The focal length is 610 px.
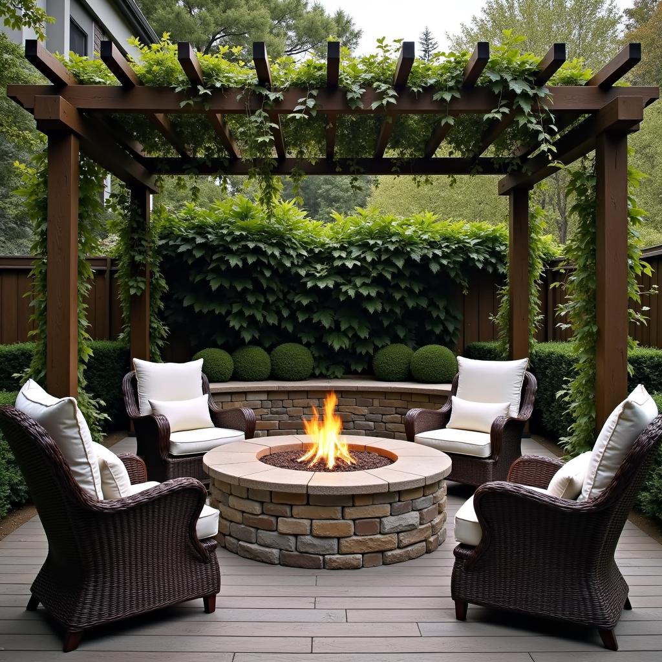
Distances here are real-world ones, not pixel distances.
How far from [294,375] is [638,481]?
505 centimetres

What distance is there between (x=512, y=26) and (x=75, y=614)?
60.0 feet

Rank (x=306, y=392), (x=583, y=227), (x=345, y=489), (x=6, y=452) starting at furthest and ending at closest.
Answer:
(x=306, y=392) → (x=583, y=227) → (x=6, y=452) → (x=345, y=489)

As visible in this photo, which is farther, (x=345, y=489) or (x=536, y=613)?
(x=345, y=489)

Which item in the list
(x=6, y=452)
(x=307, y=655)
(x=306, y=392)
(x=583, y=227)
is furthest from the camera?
(x=306, y=392)

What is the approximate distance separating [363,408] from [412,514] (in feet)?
11.8

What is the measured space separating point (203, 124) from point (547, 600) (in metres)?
4.56

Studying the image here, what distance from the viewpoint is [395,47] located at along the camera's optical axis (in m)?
4.46

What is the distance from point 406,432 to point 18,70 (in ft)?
24.1

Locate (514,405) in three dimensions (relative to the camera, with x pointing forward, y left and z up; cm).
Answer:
(500, -151, -61)

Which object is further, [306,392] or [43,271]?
[306,392]

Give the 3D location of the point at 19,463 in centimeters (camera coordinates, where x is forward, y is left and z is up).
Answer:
(250, 129, -55)

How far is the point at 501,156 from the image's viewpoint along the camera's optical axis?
5809mm

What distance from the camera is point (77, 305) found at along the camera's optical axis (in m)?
4.54

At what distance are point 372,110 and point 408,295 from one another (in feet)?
11.6

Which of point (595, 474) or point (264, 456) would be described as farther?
point (264, 456)

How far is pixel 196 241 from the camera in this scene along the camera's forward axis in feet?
24.0

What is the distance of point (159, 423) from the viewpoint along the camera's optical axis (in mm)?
4426

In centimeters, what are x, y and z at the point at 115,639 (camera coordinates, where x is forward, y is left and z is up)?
(243, 87, -124)

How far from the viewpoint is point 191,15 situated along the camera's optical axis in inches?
612

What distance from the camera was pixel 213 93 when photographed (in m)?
4.41

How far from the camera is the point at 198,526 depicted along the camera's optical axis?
8.87ft

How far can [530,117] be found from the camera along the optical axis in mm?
4363
